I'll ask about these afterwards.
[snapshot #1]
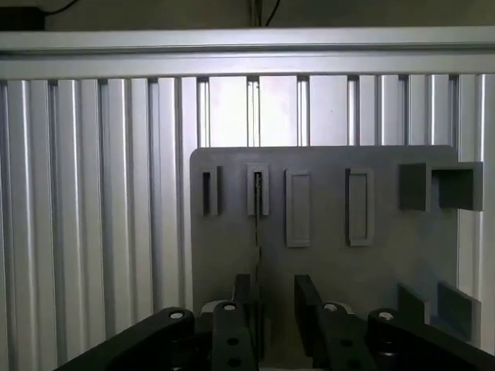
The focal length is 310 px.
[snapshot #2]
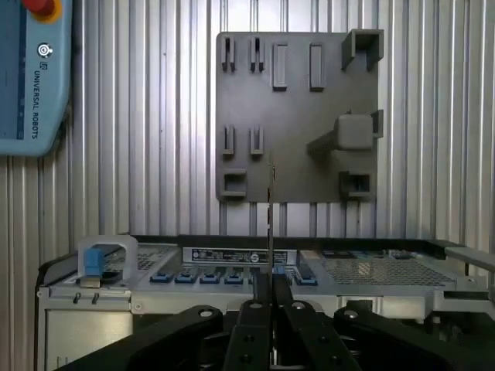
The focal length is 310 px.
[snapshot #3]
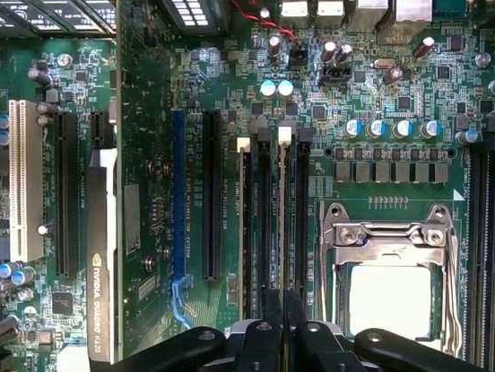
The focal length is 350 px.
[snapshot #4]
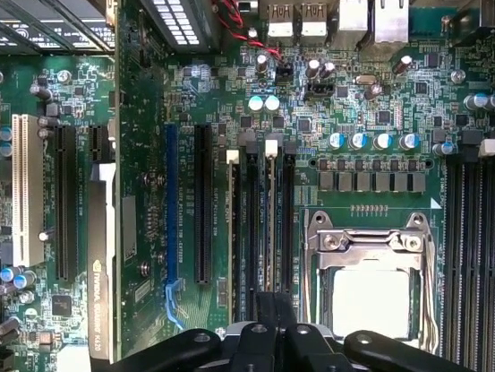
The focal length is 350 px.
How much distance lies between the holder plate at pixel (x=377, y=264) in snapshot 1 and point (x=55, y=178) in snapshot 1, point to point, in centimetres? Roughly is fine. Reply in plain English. My estimate is 27 cm.
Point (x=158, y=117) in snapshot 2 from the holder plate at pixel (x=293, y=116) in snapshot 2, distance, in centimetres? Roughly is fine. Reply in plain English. Just about 17 cm.
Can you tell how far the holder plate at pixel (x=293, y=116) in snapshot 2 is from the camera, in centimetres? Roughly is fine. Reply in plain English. Depth: 39 cm.
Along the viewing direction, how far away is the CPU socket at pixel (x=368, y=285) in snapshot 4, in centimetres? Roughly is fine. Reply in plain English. I'd say 20 cm.
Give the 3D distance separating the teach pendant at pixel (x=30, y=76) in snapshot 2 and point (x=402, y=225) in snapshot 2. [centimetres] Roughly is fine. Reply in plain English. Straight line: 50 cm.
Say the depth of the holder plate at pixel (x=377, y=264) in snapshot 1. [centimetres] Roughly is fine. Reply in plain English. Estimated at 24 cm.
